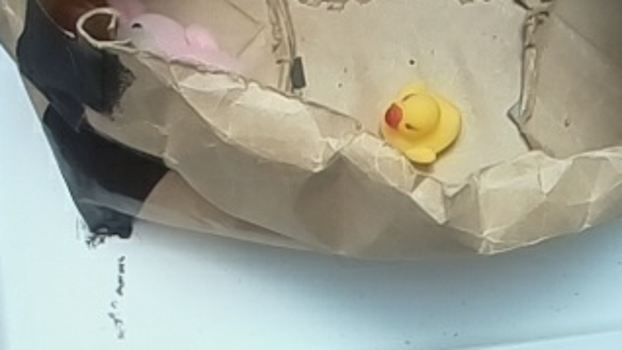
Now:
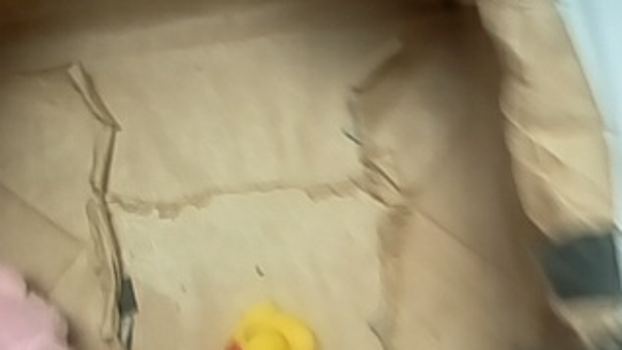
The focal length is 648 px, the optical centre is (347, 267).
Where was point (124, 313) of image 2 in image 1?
[294, 85]
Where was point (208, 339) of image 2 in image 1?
[365, 111]
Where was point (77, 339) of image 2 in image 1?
hidden
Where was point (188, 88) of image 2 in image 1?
out of view
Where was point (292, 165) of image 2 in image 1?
out of view
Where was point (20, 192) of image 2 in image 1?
out of view
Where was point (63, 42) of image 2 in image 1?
out of view
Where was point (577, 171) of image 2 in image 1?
out of view
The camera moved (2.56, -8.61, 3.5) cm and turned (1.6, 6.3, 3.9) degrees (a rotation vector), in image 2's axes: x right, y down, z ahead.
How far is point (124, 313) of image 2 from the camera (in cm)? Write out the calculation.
Same point in image 1: (294, 85)
Lens distortion: small
Corrected for the turn = (294, 85) rotated by (-1.6, -6.3, -3.9) degrees = (210, 108)
Shift in y = 108 − 313 = -205 px
Pixels from centre = 108 − 267 = -159 px
Depth = (focal length × move down − pixels from centre × move ahead) ÷ shift = (648 × (-8.61) − (-159) × 3.5) ÷ (-205) = (-5579.28 − (-556.5)) ÷ (-205) = -5022.78 ÷ (-205) = 24.5 cm
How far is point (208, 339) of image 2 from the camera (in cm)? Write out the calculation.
Same point in image 1: (365, 111)
Lens distortion: small
Corrected for the turn = (365, 111) rotated by (-1.6, -6.3, -3.9) degrees = (284, 131)
Shift in y = 131 − 339 = -208 px
Pixels from centre = 131 − 267 = -136 px
Depth = (focal length × move down − pixels from centre × move ahead) ÷ shift = (648 × (-8.61) − (-136) × 3.5) ÷ (-208) = (-5579.28 − (-476)) ÷ (-208) = -5103.28 ÷ (-208) = 24.5 cm
